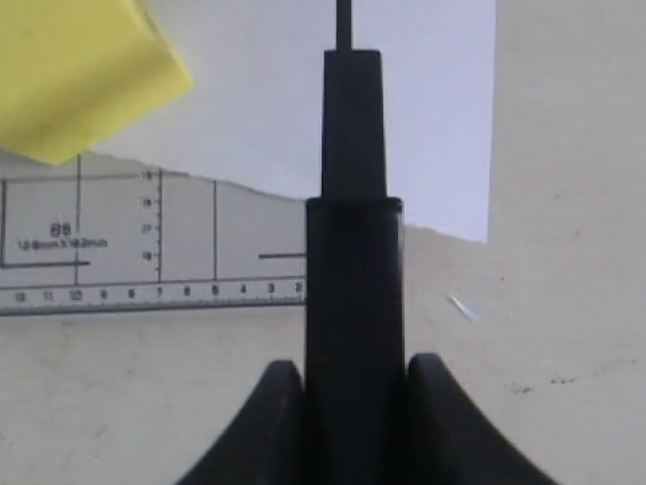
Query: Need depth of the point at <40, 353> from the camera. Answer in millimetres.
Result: 283 millimetres.
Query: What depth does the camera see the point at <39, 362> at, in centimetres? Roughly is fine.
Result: 28 centimetres.
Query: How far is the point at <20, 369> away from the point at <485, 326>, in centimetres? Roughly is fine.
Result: 19 centimetres.
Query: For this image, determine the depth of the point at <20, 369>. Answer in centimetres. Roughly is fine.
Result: 28 centimetres.
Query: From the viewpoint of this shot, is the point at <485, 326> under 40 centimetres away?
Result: Yes.
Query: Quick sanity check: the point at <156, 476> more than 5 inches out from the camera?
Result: Yes.
